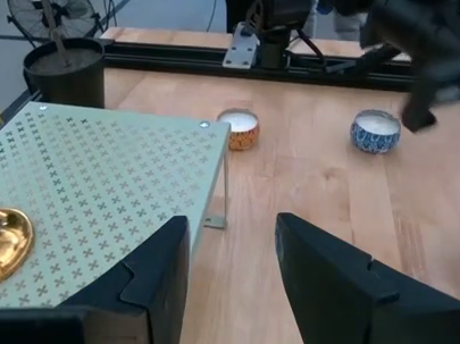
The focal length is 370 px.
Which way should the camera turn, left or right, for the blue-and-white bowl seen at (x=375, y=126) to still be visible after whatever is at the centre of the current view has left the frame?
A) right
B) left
A

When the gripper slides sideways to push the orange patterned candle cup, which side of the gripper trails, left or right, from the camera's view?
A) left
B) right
A

